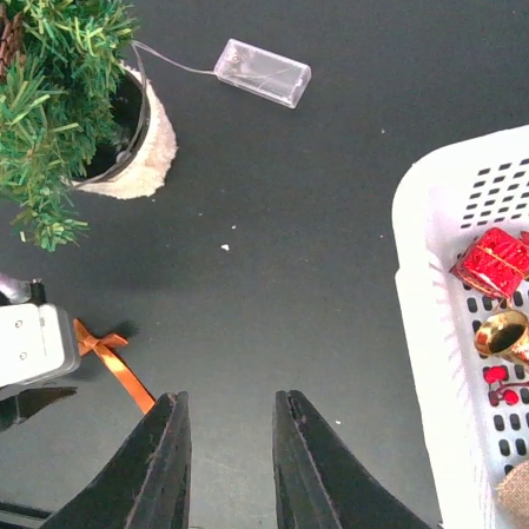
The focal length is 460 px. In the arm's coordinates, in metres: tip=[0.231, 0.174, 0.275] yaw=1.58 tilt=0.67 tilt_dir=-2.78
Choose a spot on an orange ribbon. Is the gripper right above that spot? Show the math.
Orange ribbon: at (90, 343)
Where the gripper would land: (323, 356)
Gap right in the picture ≈ -0.197 m
Gap up in the picture ≈ 0.010 m
Picture right, in the arm's axes = (cos(yaw), sin(yaw)) = (cos(1.58), sin(1.58)) = (-0.009, 1.000)
Picture up, in the arm's axes = (-sin(yaw), cos(yaw)) = (-1.000, -0.009)
Move = gap right × picture right + gap up × picture up = -0.197 × (-0.009, 1.000) + 0.010 × (-1.000, -0.009) = (-0.008, -0.197) m
New position = tip + move = (0.231, 0.174) + (-0.008, -0.197) = (0.223, -0.023) m
Length of the move = √((-0.008)² + (-0.197)²) = 0.197 m
Lined up (within 0.02 m)? 0.197 ≥ 0.02, so no
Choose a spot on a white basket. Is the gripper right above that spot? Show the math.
White basket: at (527, 178)
Where the gripper would land: (323, 356)
Gap right in the picture ≈ 0.125 m
Gap up in the picture ≈ 0.104 m
Picture right, in the arm's axes = (cos(yaw), sin(yaw)) = (cos(1.58), sin(1.58)) = (-0.009, 1.000)
Picture up, in the arm's axes = (-sin(yaw), cos(yaw)) = (-1.000, -0.009)
Move = gap right × picture right + gap up × picture up = 0.125 × (-0.009, 1.000) + 0.104 × (-1.000, -0.009) = (-0.105, 0.124) m
New position = tip + move = (0.231, 0.174) + (-0.105, 0.124) = (0.126, 0.298) m
Length of the move = √((-0.105)² + 0.124²) = 0.162 m
Lined up (within 0.02 m)? 0.162 ≥ 0.02, so no
